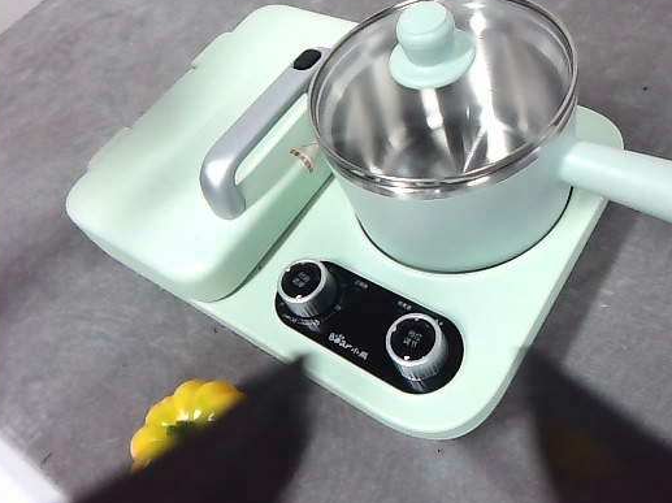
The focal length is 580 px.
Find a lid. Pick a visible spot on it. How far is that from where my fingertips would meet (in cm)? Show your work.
Where the fingertips would meet: at (418, 368), depth ≈ 12.3 cm
Lid: at (442, 94), depth ≈ 32.7 cm
Ahead = object depth − fingertip depth = 32.7 − 12.3 = 20.4 cm
Right of the fingertips ≈ 1.5 cm
Down from the fingertips ≈ -10.5 cm
Straight-line distance = √(ahead² + right² + down²) = √(20.4² + 1.5² + (-10.5)²) = 23.0 cm
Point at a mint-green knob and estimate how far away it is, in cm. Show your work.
Location: (433, 53)
Opposite edges: (426, 88), (442, 5)
Apparent size = √((442 − 426)² + (88 − 5)²) = 85 px
Actual size ≈ 4.4 cm
Distance from the camera = focal length × actual size / apparent size = 580 × 4.4 / 85 = 30.0 cm
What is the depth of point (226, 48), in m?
0.501
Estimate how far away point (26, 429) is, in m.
0.437
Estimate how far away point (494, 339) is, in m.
0.341
